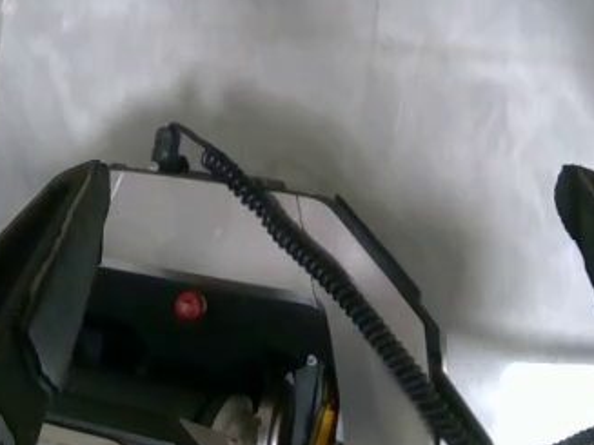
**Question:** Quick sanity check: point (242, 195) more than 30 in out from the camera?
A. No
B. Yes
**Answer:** A

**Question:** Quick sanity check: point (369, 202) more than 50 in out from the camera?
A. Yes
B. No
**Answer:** B

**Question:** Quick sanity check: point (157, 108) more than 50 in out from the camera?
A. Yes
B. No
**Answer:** B

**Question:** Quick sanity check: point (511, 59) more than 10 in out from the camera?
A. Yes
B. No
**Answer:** A

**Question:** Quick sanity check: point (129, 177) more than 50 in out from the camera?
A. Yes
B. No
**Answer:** B

